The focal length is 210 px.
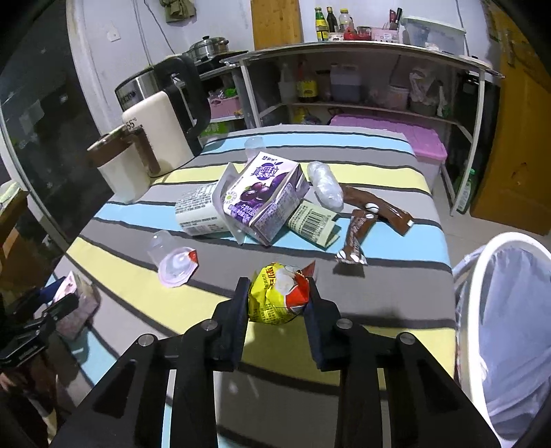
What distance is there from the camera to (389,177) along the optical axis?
0.229m

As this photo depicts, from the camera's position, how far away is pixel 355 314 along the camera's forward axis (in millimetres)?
134

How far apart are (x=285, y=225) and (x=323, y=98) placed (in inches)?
43.11

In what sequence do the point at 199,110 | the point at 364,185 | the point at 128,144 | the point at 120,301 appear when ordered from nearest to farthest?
the point at 120,301
the point at 364,185
the point at 128,144
the point at 199,110

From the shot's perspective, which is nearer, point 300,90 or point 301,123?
point 300,90

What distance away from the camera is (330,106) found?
3.364ft

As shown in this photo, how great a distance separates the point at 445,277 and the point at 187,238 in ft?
0.849

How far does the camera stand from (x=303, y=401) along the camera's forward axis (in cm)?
9.9

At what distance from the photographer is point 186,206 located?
0.626ft

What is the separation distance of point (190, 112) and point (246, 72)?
2.050 ft

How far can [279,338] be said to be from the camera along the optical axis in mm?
134

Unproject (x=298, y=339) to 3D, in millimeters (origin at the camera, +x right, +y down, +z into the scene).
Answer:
(17, 74, 131)

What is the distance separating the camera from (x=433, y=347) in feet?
0.323

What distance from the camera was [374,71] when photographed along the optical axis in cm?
80.8

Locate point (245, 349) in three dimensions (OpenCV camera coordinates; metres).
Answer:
(-0.020, 0.083, 0.131)

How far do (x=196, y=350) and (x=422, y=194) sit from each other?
256 mm
